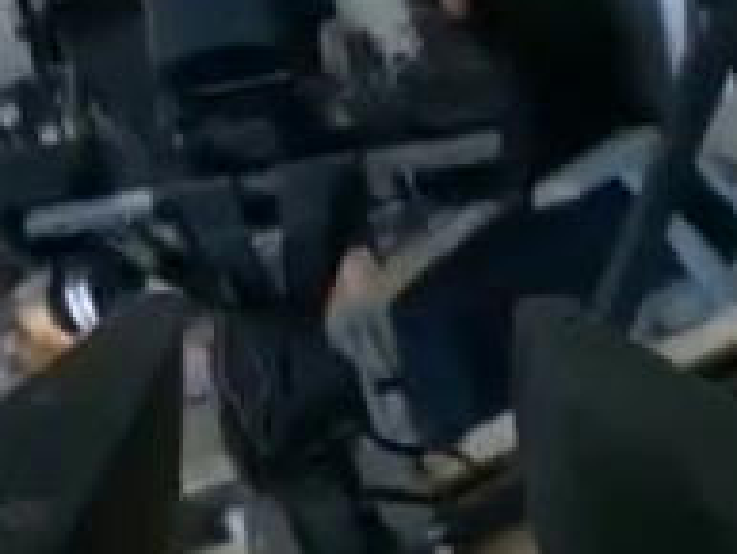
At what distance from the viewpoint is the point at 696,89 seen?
0.794 meters

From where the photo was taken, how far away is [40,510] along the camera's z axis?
6.8 centimetres

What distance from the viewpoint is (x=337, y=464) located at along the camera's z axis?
796 mm

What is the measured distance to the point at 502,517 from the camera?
0.822 metres

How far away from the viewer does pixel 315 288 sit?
43.3cm

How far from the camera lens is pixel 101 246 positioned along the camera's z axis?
1.506ft

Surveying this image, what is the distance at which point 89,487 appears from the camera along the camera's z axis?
7.1cm

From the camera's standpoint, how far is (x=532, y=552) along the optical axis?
787 mm

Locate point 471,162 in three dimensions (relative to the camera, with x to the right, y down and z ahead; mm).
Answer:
(35, -41, 443)

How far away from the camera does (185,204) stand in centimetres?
42.0
